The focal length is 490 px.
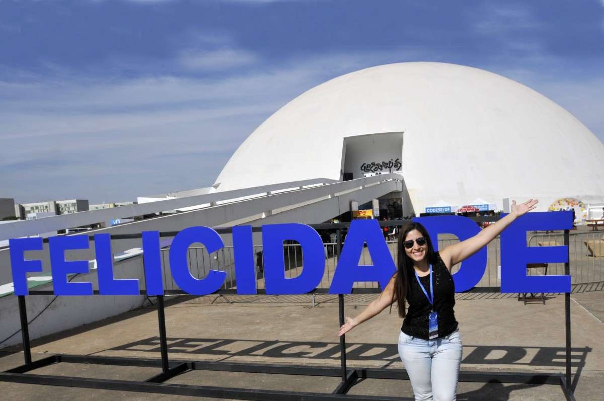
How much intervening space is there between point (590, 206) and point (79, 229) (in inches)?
1205

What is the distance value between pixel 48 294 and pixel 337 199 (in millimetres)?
17861

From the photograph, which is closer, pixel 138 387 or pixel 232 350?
pixel 138 387

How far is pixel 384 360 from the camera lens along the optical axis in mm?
6812

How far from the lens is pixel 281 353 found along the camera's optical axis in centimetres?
742

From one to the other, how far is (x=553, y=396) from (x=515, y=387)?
409 mm

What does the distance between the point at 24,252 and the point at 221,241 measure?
222 inches

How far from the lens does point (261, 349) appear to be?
7668 mm

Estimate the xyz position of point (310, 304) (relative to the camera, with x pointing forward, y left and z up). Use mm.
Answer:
(11047, -201, -2361)

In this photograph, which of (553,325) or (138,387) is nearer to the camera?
(138,387)

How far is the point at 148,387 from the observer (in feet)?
19.9

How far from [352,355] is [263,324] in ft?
8.59

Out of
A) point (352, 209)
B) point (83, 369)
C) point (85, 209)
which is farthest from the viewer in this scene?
point (85, 209)

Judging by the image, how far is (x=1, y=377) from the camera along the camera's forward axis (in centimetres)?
682

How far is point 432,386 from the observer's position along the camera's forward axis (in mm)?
3684

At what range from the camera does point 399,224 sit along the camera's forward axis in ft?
18.3

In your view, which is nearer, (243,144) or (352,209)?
(352,209)

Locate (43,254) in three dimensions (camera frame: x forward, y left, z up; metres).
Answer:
(9.91, 5.28, -1.10)

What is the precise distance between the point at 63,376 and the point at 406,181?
28.9 meters

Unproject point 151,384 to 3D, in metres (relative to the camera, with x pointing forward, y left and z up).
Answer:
(6.05, 1.88, -2.29)

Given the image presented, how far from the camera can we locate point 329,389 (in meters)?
5.81

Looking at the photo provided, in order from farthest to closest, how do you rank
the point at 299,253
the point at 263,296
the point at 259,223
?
the point at 299,253 → the point at 259,223 → the point at 263,296

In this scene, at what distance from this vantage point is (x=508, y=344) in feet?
23.8
